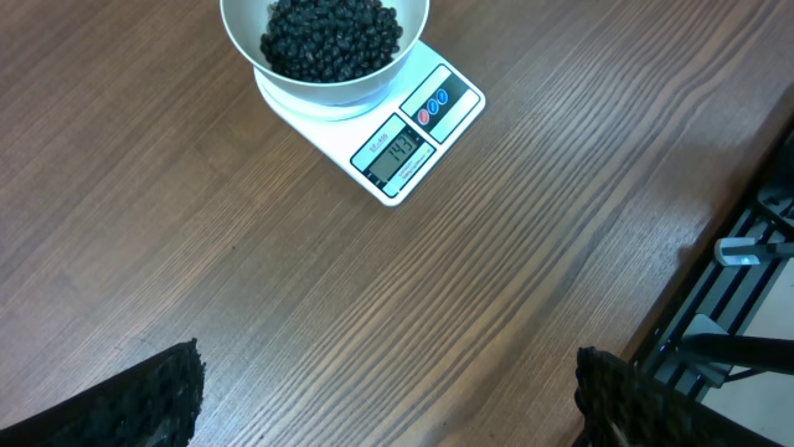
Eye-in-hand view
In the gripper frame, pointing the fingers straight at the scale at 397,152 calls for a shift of 0.1 cm to the left and 3.6 cm down.
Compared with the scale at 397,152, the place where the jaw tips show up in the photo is lower.
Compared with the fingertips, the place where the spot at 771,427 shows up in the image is lower.
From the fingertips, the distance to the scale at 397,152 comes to 30.8 cm.
